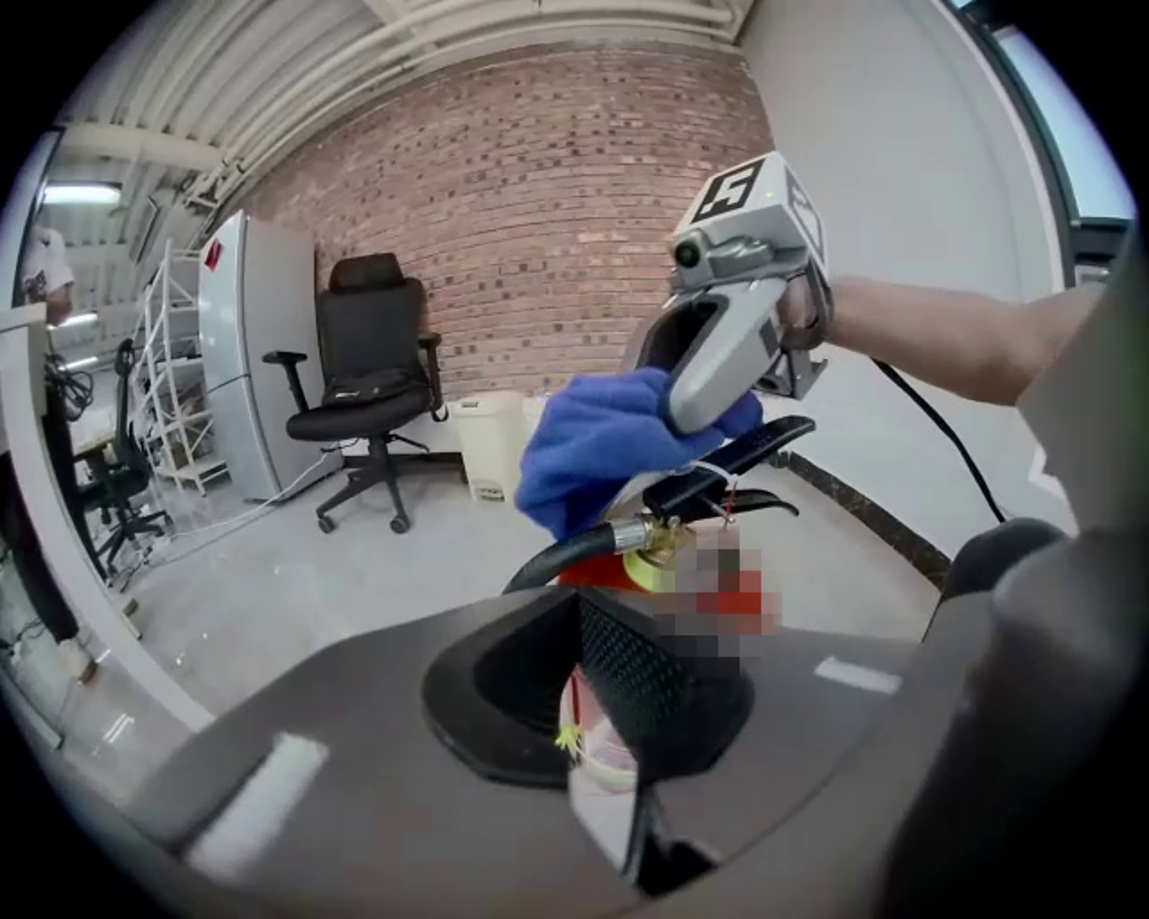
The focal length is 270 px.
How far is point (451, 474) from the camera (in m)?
1.296
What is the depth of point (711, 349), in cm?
11.3
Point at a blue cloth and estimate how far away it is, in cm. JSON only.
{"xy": [600, 431], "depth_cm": 10.4}
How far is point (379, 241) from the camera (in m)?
1.040
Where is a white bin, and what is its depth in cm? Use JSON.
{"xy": [489, 422], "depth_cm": 89.4}
